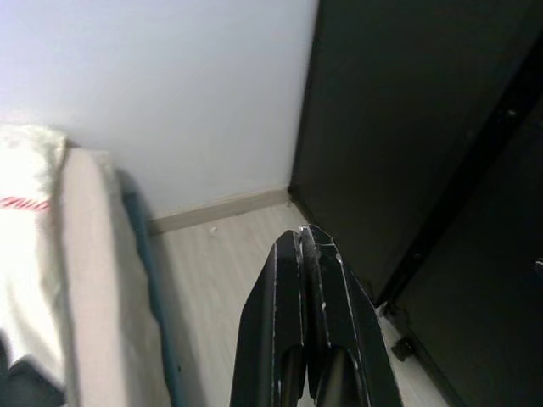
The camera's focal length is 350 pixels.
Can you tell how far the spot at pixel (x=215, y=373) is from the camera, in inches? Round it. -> In this image, the depth of the spot at pixel (x=215, y=373) is roughly 32 in.
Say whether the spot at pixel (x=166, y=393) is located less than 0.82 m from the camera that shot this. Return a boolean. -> True
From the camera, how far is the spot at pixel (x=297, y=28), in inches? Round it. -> The z-distance from the camera to the spot at pixel (x=297, y=28) is 32 in.
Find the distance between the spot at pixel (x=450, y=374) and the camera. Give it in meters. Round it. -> The spot at pixel (x=450, y=374) is at a depth of 0.76 m.
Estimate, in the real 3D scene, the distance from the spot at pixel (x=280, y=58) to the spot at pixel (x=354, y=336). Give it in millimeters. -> The spot at pixel (x=280, y=58) and the spot at pixel (x=354, y=336) sit about 858 mm from each other.
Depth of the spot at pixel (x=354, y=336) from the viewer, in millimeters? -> Relative to the camera, the spot at pixel (x=354, y=336) sits at a depth of 66 mm.
